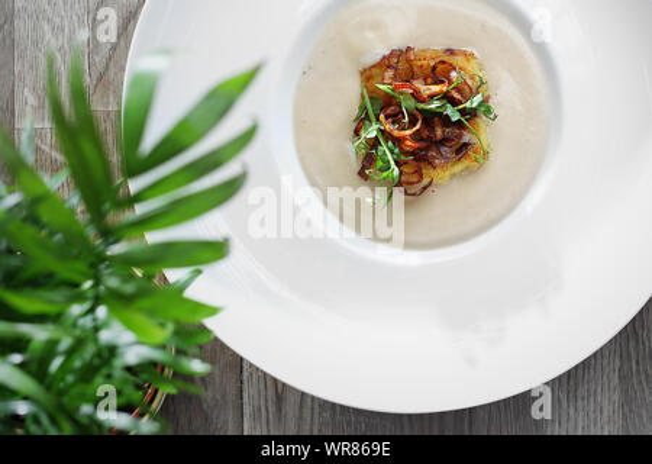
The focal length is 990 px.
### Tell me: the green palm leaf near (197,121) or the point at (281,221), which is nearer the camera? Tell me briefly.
The green palm leaf near (197,121), I think.

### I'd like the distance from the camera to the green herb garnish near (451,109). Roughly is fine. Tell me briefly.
The green herb garnish near (451,109) sits about 55 centimetres away.

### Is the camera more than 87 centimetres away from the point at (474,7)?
no

